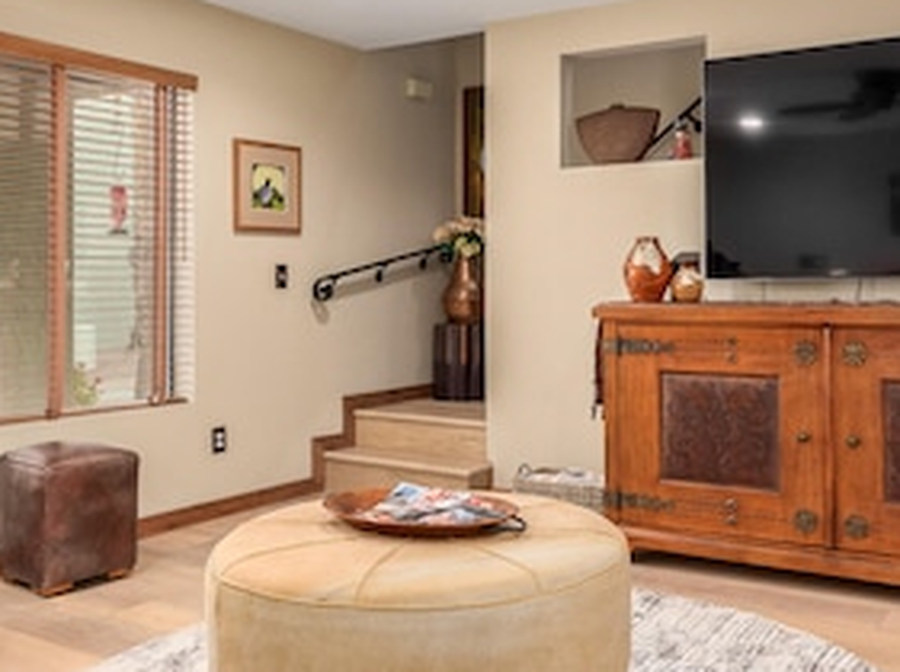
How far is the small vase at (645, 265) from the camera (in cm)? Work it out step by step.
Edge pixels: (648, 235), (648, 303)
True size ~ 27.8 cm
Apparent size = 303 - 235 = 68 px
Focal length ~ 940 px
Depth = focal length * true size / apparent size = 940 * 27.8 / 68 = 384.3 cm
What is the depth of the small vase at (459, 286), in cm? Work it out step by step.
Edge pixels: (462, 256), (462, 323)
True size ~ 37.7 cm
Apparent size = 323 - 256 = 67 px
Depth = focal length * true size / apparent size = 940 * 37.7 / 67 = 528.9 cm
